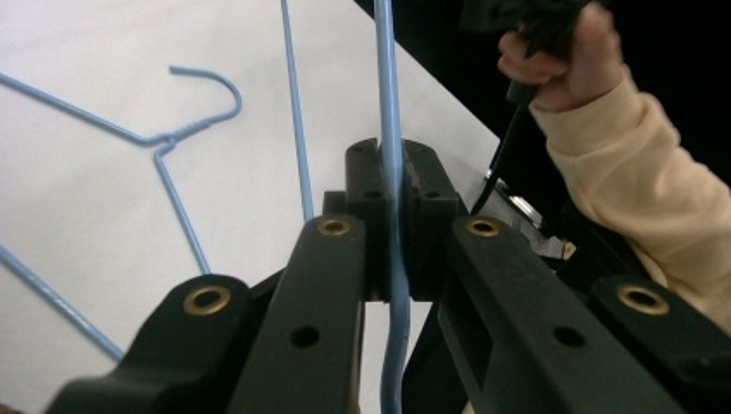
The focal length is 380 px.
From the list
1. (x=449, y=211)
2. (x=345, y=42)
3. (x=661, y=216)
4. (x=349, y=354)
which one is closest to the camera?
(x=349, y=354)

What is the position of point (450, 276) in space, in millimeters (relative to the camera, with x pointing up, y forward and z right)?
(-15, 83, 19)

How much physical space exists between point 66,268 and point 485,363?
0.227 meters

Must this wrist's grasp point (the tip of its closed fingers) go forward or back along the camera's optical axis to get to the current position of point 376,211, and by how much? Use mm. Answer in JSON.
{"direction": "back", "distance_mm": 20}

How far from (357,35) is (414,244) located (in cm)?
46.1

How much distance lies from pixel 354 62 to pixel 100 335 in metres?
0.374

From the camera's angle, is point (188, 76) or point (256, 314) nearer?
point (256, 314)

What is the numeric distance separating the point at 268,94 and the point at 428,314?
0.827 ft

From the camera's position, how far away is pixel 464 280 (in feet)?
0.236

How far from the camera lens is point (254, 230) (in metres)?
0.273

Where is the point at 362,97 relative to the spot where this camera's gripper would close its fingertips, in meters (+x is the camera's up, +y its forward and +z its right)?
(0.120, 0.317, -0.008)

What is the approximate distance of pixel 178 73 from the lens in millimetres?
304

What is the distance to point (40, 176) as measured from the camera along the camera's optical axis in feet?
0.708

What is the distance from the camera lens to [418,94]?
0.492m

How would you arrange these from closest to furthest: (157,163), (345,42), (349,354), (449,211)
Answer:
(349,354) < (449,211) < (157,163) < (345,42)

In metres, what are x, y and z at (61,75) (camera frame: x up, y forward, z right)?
(0.089, 0.251, -0.206)

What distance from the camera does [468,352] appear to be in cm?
7.5

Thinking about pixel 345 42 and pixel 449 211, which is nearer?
pixel 449 211

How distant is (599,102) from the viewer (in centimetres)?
31.8

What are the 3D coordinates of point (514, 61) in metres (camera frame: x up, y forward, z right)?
(0.118, 0.302, 0.121)

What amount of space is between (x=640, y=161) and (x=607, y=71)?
100 mm

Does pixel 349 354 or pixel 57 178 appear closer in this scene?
pixel 349 354

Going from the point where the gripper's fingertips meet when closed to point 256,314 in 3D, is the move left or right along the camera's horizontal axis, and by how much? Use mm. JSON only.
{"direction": "left", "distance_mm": 24}

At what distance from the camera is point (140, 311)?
0.211 m

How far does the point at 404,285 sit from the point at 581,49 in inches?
11.16

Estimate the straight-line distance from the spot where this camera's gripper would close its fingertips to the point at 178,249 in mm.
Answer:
183

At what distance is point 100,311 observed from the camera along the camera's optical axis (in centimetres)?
20.1
